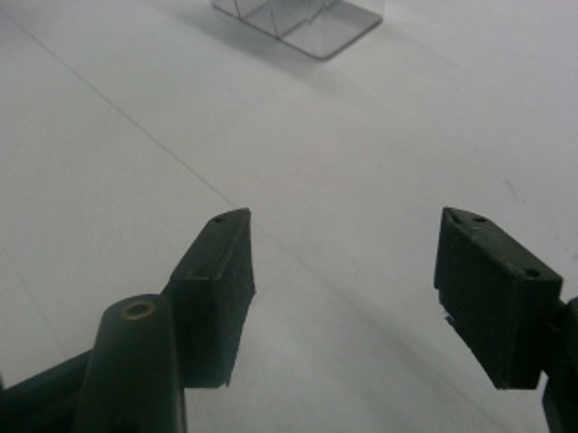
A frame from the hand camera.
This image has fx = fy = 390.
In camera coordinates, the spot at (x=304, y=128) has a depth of 21 cm.
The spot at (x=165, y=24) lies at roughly 30 cm from the camera.
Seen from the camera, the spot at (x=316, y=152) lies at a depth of 20 cm.
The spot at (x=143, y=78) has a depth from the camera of 26 cm.
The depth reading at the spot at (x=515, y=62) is 21 cm.
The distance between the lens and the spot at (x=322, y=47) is 25 cm.
